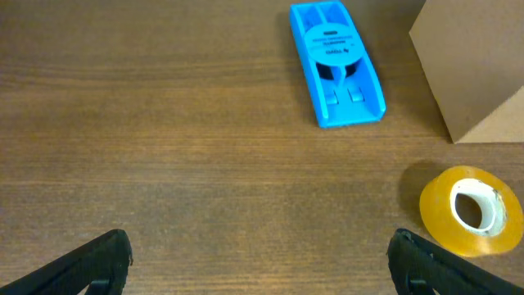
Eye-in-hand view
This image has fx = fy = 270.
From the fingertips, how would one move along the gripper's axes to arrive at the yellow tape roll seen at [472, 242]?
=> right by 12.7 cm / down by 4.9 cm / forward by 4.7 cm
